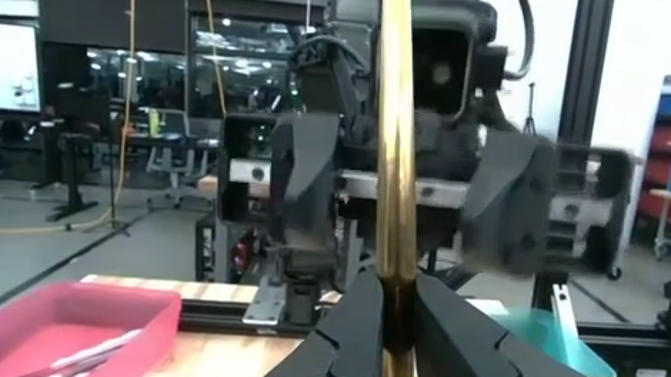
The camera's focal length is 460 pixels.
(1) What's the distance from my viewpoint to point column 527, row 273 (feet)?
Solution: 0.6
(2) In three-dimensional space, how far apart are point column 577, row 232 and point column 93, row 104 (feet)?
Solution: 14.1
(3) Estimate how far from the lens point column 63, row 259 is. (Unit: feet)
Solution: 10.0
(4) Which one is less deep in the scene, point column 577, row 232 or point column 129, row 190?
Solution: point column 577, row 232
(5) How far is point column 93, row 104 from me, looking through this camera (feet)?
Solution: 12.8
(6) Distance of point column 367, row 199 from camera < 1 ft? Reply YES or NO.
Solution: YES
